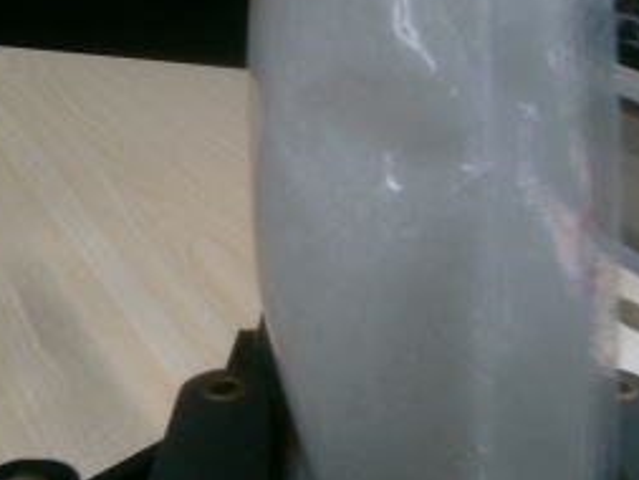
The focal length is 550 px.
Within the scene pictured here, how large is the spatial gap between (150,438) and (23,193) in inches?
7.55

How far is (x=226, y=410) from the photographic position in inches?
2.92

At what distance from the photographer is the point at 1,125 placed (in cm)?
38.6

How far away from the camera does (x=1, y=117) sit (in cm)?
39.7

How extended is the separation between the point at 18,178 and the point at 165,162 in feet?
0.323

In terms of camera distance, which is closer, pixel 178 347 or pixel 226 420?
pixel 226 420

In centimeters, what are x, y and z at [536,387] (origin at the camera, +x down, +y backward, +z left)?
(1.6, -5.8, -2.3)

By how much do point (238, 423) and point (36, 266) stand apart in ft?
0.750

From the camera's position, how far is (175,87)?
562mm

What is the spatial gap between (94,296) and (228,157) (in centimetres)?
20.9

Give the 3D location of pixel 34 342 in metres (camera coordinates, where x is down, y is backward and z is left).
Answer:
(0.041, -0.221, 0.114)

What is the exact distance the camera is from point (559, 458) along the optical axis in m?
0.058

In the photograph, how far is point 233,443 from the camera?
0.222 feet

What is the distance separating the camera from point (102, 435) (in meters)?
0.191

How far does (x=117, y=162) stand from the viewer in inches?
15.02

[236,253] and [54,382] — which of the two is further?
[236,253]

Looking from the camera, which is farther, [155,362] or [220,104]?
[220,104]
